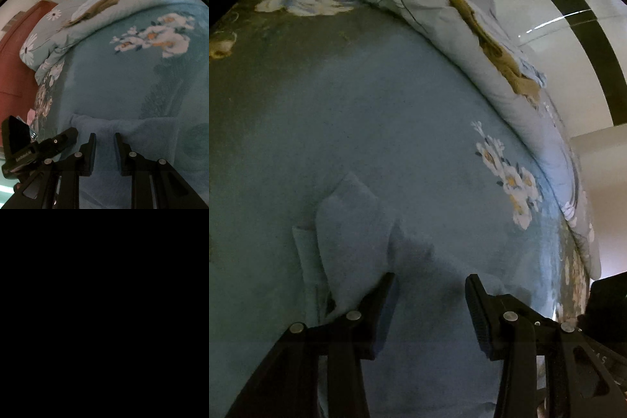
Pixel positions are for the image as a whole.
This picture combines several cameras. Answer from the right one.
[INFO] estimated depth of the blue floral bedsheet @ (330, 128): 13 centimetres
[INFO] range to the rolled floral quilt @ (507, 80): 29 centimetres
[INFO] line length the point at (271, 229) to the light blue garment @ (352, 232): 5 centimetres
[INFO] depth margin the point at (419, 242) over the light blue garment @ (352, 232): 3 centimetres
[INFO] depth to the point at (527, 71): 36 centimetres
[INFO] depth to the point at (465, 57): 24 centimetres
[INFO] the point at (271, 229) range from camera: 9 centimetres
